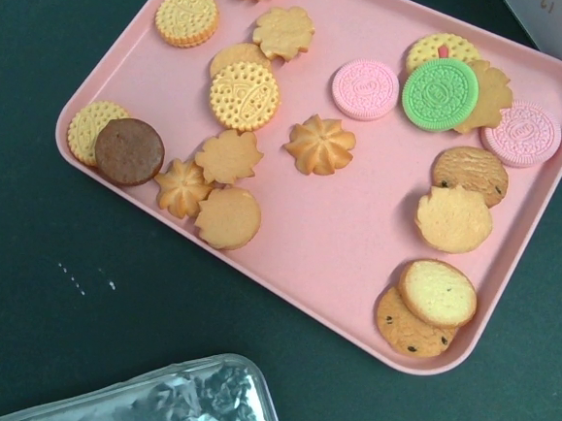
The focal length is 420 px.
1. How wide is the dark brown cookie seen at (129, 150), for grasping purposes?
4.3 cm
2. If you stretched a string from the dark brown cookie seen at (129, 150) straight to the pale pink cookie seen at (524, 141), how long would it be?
24.6 cm
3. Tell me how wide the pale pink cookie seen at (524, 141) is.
3.8 cm
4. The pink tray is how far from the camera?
25.9 cm
